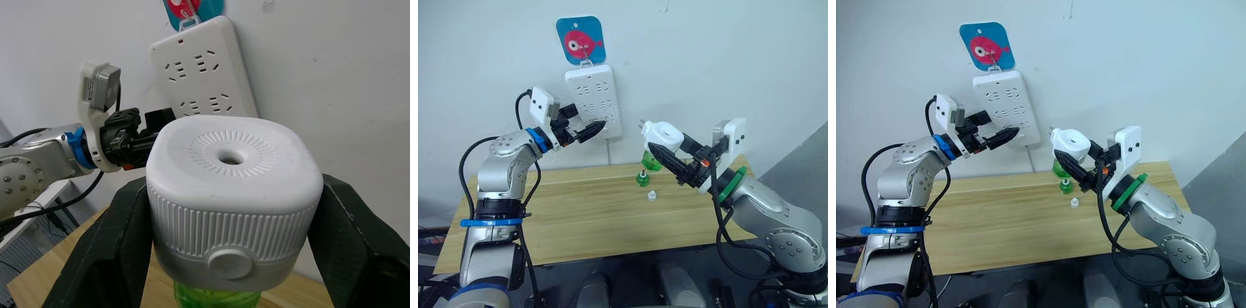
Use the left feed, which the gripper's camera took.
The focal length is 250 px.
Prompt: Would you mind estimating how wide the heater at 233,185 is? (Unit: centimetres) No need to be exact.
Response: It measures about 5 centimeters.

